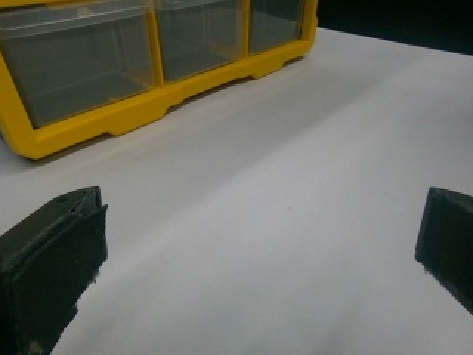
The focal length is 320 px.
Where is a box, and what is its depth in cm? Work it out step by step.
Position in the image: (74, 48)
Edge pixels: (10, 69), (149, 53)
Span in pixels = sqrt((149 - 10)**2 + (69 - 53)**2) = 140 px
Actual span ~ 10.9 cm
Depth = focal length * actual span / span in pixels = 320 * 10.9 / 140 = 24.9 cm
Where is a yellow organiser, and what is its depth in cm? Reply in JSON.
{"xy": [76, 70], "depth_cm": 24.3}
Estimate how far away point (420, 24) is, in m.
0.520
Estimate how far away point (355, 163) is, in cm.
25.7
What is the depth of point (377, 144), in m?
0.280
